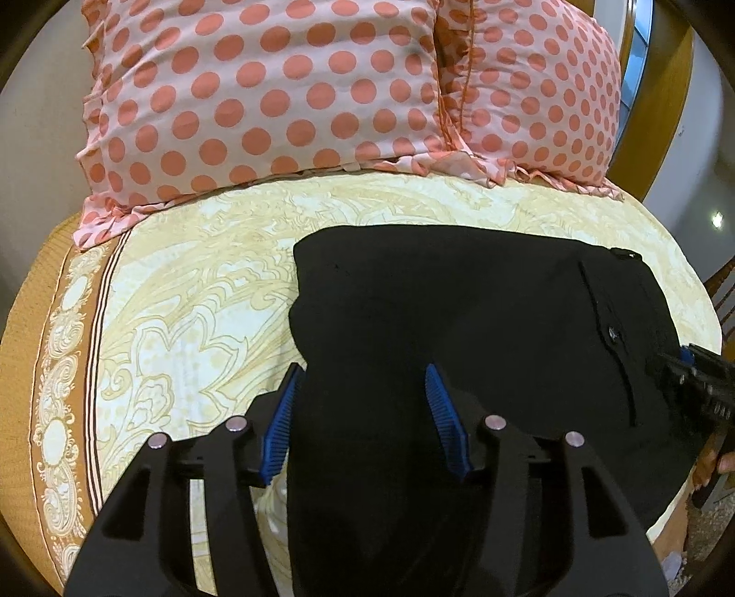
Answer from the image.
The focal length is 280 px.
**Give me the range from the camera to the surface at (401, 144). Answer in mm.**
Close to 283 millimeters.

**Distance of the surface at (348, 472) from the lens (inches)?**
It's 3.9 inches away.

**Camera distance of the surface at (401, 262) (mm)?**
Maybe 173 millimeters.

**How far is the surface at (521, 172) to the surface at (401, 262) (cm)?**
Roughly 30.3 centimeters in a straight line.

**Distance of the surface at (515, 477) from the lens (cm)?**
The surface at (515, 477) sits about 5.2 centimeters away.

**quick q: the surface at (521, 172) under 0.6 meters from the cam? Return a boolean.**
true

